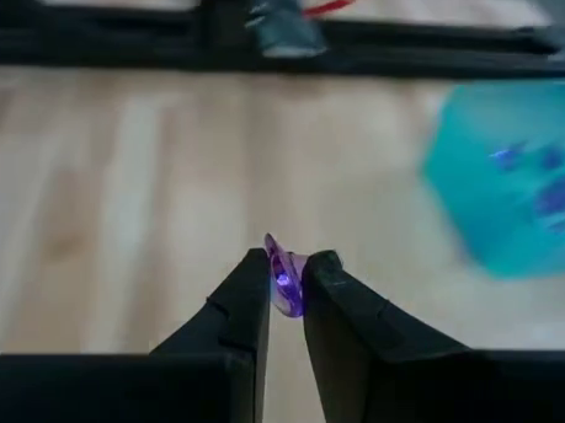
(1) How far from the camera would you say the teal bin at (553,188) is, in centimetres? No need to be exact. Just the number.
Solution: 33
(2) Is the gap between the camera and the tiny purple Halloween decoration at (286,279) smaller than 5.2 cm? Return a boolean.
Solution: false
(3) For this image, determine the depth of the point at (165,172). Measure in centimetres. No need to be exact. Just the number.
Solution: 28
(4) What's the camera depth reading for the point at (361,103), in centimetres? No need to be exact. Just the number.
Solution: 37
